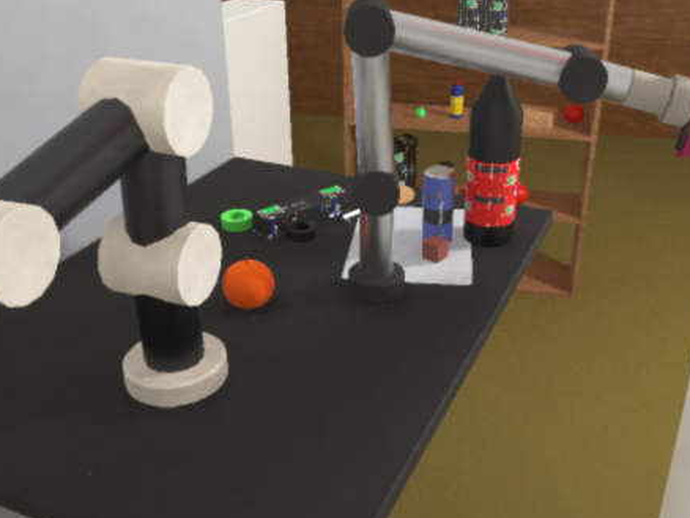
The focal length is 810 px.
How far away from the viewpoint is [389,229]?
1.205 m

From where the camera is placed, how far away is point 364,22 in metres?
1.043

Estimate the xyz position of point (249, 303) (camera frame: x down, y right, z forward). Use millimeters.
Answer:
(65, -140, 1199)

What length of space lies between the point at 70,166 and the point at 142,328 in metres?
0.259

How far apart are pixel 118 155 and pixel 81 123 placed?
4.9 cm

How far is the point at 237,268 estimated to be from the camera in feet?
3.943

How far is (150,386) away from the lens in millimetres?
1012

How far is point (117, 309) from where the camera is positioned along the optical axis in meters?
1.236

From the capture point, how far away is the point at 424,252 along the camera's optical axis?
1.355 m

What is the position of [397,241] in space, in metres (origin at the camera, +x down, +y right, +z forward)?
(-0.031, 0.093, 1.419)

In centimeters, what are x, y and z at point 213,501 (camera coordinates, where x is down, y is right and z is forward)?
(26.2, -14.2, 88.3)

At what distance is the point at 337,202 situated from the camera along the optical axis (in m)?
1.509

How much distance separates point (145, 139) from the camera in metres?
0.882

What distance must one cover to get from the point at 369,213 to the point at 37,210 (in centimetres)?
50.1

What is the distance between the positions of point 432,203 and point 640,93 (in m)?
0.388

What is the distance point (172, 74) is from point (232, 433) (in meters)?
0.424

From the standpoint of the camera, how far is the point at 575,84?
1.113m
